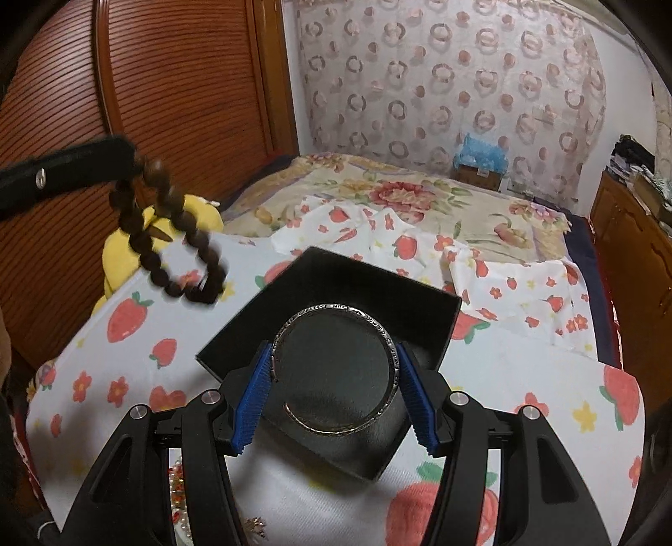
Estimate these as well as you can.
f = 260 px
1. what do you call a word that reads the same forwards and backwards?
a palindrome
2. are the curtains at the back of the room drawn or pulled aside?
they're drawn across.
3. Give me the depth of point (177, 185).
approximately 77.2 centimetres
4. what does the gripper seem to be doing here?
it seems to be putting bracelets into a container or taking them out.
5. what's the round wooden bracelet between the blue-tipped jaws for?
the thing between the blue-tipped jaws is a thin metallic bangle, not a wooden one.
